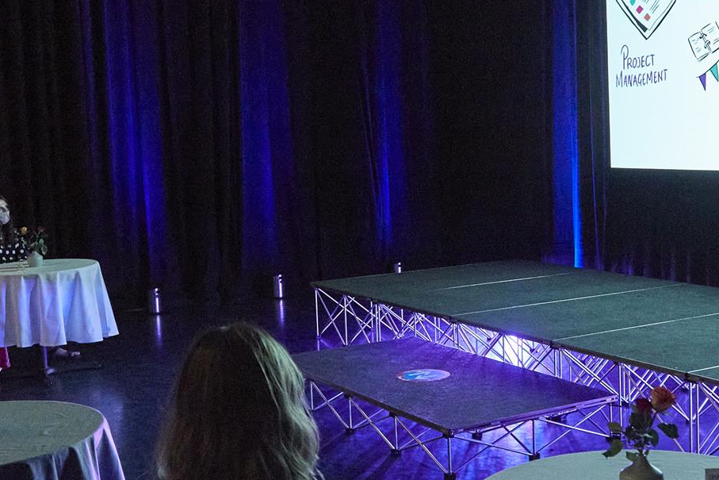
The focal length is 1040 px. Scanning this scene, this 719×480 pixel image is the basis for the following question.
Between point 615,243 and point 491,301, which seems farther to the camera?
point 615,243

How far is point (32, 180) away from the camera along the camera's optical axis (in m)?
8.25

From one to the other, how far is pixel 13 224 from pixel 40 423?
5.13 meters

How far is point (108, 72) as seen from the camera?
853 cm

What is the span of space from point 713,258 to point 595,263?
1210 millimetres

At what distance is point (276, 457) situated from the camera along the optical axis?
1799mm

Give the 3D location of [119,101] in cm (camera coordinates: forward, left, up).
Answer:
(869, 196, 114)

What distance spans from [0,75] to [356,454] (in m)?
4.70

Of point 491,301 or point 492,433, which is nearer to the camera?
point 492,433

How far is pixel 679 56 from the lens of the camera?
6.89 metres

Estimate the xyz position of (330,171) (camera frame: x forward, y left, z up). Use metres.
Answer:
(9.52, 0.26, 0.63)

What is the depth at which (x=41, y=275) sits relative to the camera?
640 cm

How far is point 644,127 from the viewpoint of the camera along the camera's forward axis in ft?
23.9

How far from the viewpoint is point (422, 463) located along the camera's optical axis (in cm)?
470

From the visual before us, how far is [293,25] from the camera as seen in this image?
9256 millimetres

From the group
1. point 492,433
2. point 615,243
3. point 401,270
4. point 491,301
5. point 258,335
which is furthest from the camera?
point 401,270

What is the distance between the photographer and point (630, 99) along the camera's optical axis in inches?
291

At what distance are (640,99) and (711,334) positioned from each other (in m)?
2.68

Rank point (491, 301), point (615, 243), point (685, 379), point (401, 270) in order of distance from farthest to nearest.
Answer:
point (401, 270), point (615, 243), point (491, 301), point (685, 379)

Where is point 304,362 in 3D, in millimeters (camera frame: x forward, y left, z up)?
(5557, 287, -648)

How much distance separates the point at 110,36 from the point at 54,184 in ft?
4.26

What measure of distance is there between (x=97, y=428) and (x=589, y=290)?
164 inches
